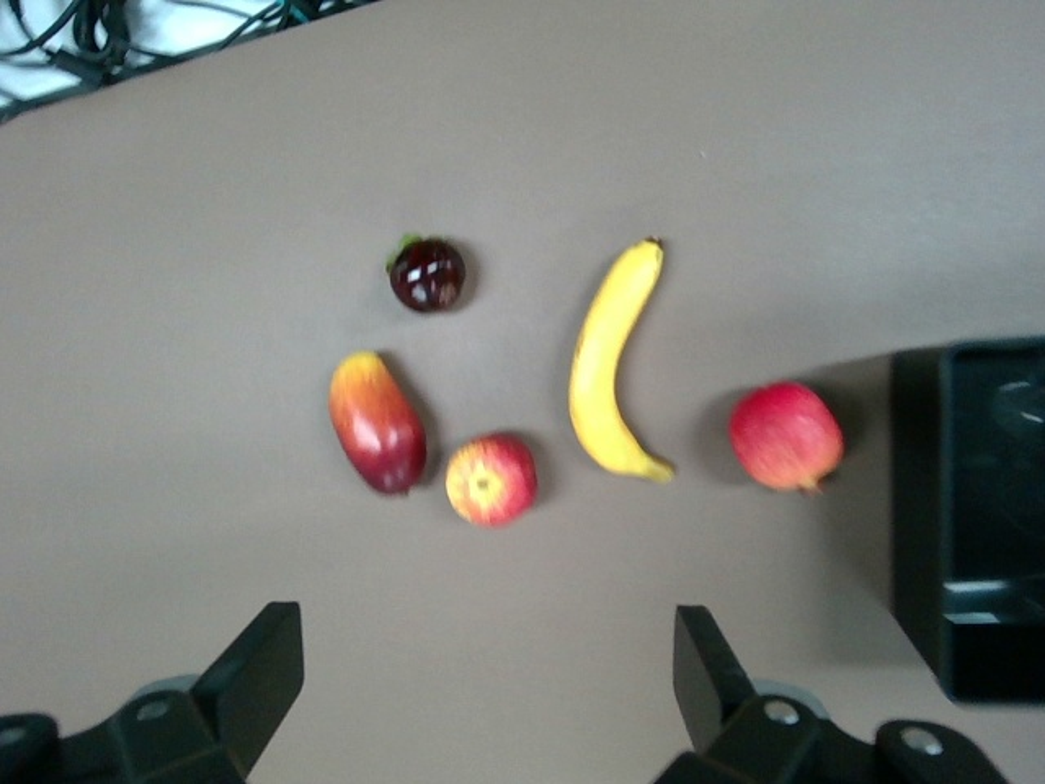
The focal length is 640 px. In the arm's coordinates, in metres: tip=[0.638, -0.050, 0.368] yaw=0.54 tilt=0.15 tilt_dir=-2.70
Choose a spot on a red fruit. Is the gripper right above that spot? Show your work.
Red fruit: pixel (786, 436)
Where the gripper would land: (579, 444)
Error right in the picture ≈ 0.147 m
Error up in the picture ≈ 0.011 m
Picture right, in the arm's axes = (cos(yaw), sin(yaw)) = (cos(0.54), sin(0.54)) = (0.858, 0.514)
Picture up, in the arm's axes = (-sin(yaw), cos(yaw)) = (-0.514, 0.858)
Move = error right × picture right + error up × picture up = 0.147 × (0.858, 0.514) + 0.011 × (-0.514, 0.858) = (0.120, 0.085) m
Target = tip + move = (0.638, -0.050) + (0.120, 0.085) = (0.758, 0.035) m
Length of the move = √(0.120² + 0.085²) = 0.147 m
Lined up (within 0.02 m)? 0.147 ≥ 0.02, so no
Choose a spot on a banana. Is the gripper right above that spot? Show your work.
Banana: pixel (600, 428)
Where the gripper would land: (579, 444)
Error right in the picture ≈ 0.016 m
Error up in the picture ≈ 0.014 m
Picture right, in the arm's axes = (cos(yaw), sin(yaw)) = (cos(0.54), sin(0.54)) = (0.858, 0.514)
Picture up, in the arm's axes = (-sin(yaw), cos(yaw)) = (-0.514, 0.858)
Move = error right × picture right + error up × picture up = 0.016 × (0.858, 0.514) + 0.014 × (-0.514, 0.858) = (0.007, 0.020) m
Target = tip + move = (0.638, -0.050) + (0.007, 0.020) = (0.645, -0.030) m
Length of the move = √(0.007² + 0.020²) = 0.021 m
Lined up (within 0.02 m)? 0.021 ≥ 0.02, so no
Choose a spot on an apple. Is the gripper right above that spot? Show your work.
Apple: pixel (492, 474)
Where the gripper would land: (579, 444)
Error right in the picture ≈ -0.065 m
Error up in the picture ≈ -0.019 m
Picture right, in the arm's axes = (cos(yaw), sin(yaw)) = (cos(0.54), sin(0.54)) = (0.858, 0.514)
Picture up, in the arm's axes = (-sin(yaw), cos(yaw)) = (-0.514, 0.858)
Move = error right × picture right + error up × picture up = -0.065 × (0.858, 0.514) + (-0.019) × (-0.514, 0.858) = (-0.046, -0.050) m
Target = tip + move = (0.638, -0.050) + (-0.046, -0.050) = (0.592, -0.100) m
Length of the move = √((-0.046)² + (-0.050)²) = 0.068 m
Lined up (within 0.02 m)? 0.068 ≥ 0.02, so no
